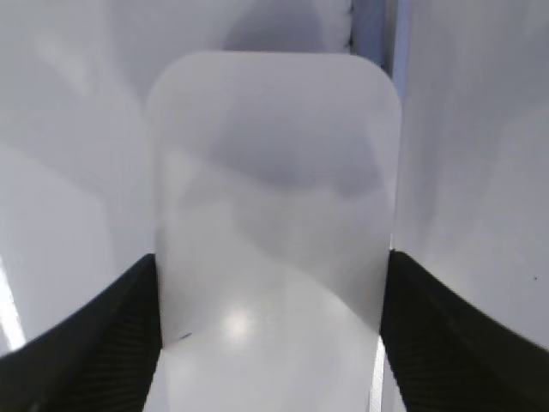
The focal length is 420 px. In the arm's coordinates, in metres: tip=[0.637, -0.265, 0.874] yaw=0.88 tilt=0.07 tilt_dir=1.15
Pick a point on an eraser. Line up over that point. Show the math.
Eraser: pixel (273, 197)
Spot straight below the gripper: (272, 278)
Gap right in the picture ≈ -0.001 m
Gap up in the picture ≈ 0.028 m
Picture right, in the arm's axes = (cos(yaw), sin(yaw)) = (cos(0.88), sin(0.88)) = (0.637, 0.771)
Picture up, in the arm's axes = (-sin(yaw), cos(yaw)) = (-0.771, 0.637)
Move = gap right * picture right + gap up * picture up = -0.001 * (0.637, 0.771) + 0.028 * (-0.771, 0.637) = (-0.022, 0.017) m
Goal = tip + move = (0.637, -0.265) + (-0.022, 0.017) = (0.615, -0.248) m
Distance to move = sqrt((-0.022)^2 + 0.017^2) = 0.028 m
Already lined up (within 0.02 m)? 0.028 >= 0.02, so no
